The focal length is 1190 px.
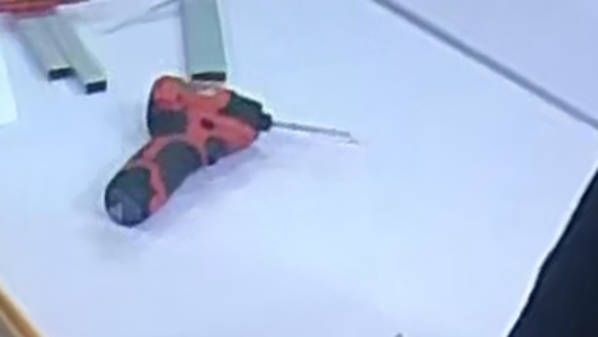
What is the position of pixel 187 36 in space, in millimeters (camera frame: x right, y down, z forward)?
(-134, -158, 1416)

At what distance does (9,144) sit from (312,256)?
0.336 meters

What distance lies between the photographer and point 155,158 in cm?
109.6

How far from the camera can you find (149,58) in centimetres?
133.1

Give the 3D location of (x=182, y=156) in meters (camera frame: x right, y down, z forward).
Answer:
(-0.111, -0.011, 1.128)

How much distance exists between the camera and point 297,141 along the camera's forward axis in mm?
1188

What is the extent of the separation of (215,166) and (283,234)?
10.1 cm

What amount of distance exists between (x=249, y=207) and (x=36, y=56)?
33.8 centimetres

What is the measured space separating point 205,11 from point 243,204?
379 millimetres

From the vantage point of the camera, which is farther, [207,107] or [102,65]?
[102,65]

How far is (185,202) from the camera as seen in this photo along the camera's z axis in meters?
1.122

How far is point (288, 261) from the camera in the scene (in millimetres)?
1187

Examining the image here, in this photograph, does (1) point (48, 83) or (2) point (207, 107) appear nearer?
(2) point (207, 107)

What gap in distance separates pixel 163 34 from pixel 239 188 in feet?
1.038

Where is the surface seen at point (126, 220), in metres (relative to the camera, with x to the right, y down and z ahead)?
(-0.158, 0.048, 1.079)

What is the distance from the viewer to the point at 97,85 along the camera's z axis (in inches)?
50.22

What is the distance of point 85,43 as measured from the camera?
135.1 cm

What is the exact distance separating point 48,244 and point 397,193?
0.365m

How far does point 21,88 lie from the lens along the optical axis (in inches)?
49.73

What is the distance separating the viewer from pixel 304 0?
1.492 meters

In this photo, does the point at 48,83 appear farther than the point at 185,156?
Yes
